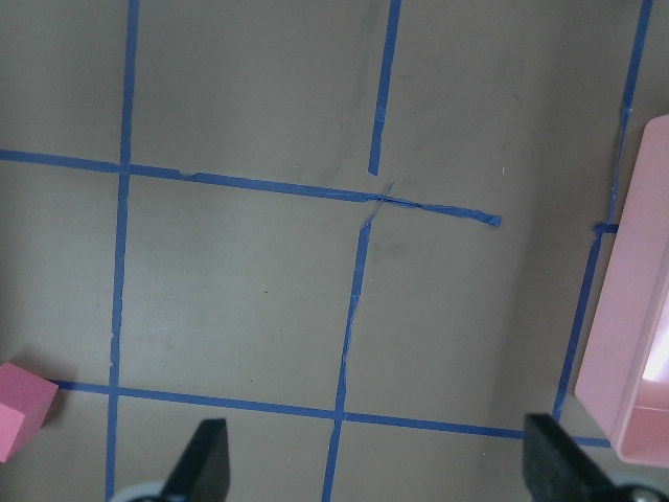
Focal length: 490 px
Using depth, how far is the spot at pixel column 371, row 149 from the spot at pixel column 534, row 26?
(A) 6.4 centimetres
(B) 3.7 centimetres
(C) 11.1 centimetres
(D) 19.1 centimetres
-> D
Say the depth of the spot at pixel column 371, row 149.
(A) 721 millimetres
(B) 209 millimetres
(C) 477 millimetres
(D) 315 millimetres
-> C
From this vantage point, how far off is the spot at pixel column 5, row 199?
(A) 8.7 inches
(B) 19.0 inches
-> B
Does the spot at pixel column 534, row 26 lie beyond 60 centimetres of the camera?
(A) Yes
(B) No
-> B
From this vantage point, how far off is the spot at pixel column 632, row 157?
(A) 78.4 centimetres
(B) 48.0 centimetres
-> B
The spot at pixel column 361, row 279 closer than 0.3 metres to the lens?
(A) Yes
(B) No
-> B
